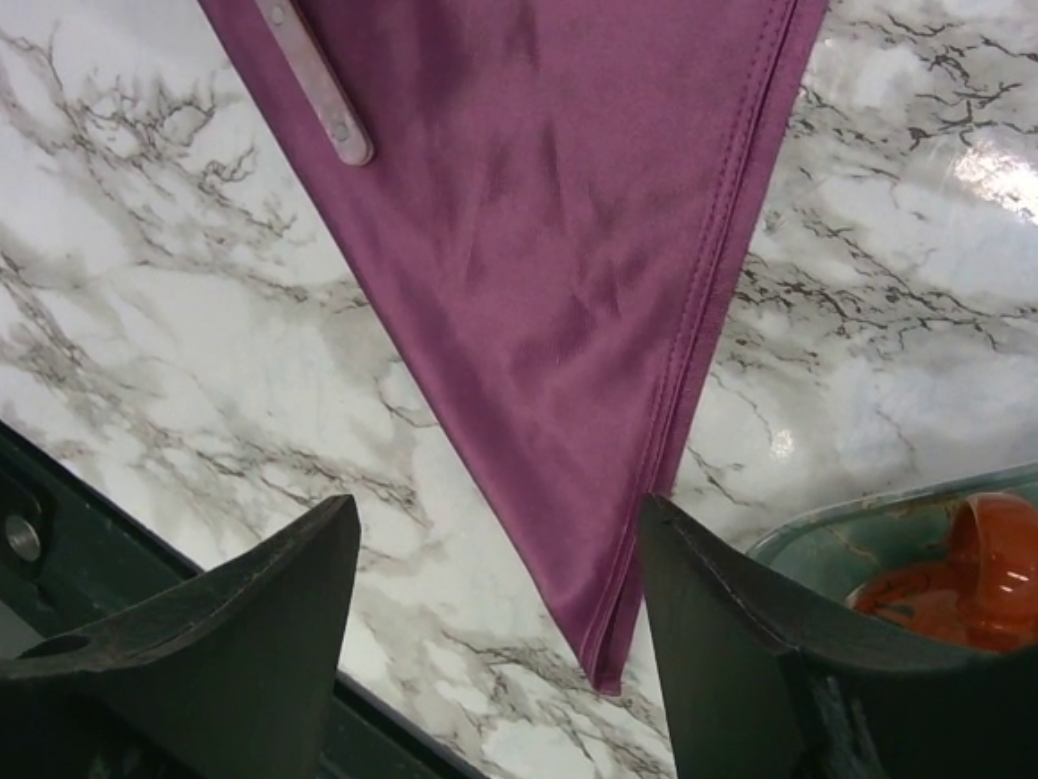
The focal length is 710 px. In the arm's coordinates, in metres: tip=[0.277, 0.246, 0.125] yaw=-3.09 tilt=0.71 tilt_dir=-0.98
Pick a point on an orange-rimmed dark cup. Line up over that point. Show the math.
Orange-rimmed dark cup: pixel (990, 599)
Going straight down, the gripper lands at: (633, 397)
Gap right in the picture ≈ 0.102 m
Gap up in the picture ≈ -0.025 m
Picture right, in the arm's axes = (cos(yaw), sin(yaw)) = (cos(-3.09), sin(-3.09)) = (-0.999, -0.052)
Picture up, in the arm's axes = (-sin(yaw), cos(yaw)) = (0.052, -0.999)
Move = gap right × picture right + gap up × picture up = 0.102 × (-0.999, -0.052) + (-0.025) × (0.052, -0.999) = (-0.103, 0.020) m
Goal = tip + move = (0.277, 0.246) + (-0.103, 0.020) = (0.174, 0.266) m
Distance to move = √((-0.103)² + 0.020²) = 0.105 m
Already lined up (within 0.02 m)? 0.105 ≥ 0.02, so no
